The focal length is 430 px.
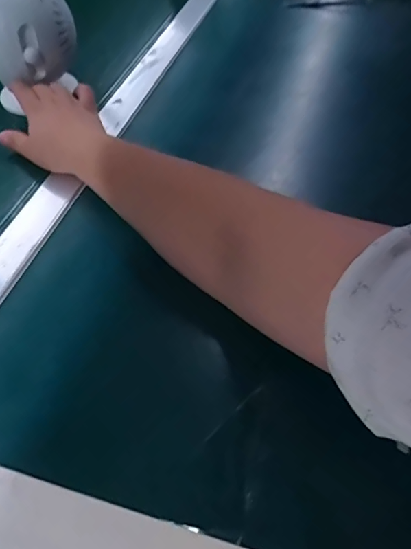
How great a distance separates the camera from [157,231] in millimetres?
327

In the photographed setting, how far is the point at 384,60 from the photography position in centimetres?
74.7

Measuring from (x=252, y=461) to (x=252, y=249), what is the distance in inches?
4.96

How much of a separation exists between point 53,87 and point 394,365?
0.41 meters

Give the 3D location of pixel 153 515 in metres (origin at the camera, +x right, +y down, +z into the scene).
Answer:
(-0.030, 0.135, 0.245)

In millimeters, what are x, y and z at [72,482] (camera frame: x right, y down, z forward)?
(-79, 123, 254)

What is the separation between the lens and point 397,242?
8.11 inches

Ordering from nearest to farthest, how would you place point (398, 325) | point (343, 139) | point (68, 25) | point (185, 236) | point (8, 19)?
point (398, 325), point (185, 236), point (8, 19), point (68, 25), point (343, 139)

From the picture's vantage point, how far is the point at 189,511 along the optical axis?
0.25 m

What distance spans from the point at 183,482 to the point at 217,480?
20mm

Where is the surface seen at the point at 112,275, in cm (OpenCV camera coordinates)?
(-7.0, 0.1, 32.0)

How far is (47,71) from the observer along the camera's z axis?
1.461 ft

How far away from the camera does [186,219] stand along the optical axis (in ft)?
0.99

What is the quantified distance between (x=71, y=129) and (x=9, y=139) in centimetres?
7.1

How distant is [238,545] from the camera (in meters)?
0.24

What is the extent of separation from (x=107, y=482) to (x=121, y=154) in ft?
0.80

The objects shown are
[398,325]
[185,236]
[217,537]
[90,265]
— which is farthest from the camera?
[90,265]

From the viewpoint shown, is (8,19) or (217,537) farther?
(8,19)

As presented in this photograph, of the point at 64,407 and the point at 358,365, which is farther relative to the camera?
the point at 64,407

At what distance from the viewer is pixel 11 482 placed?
0.833 feet

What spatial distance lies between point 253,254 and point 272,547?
0.529 feet

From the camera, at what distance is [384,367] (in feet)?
0.64

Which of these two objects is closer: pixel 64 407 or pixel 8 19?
pixel 64 407
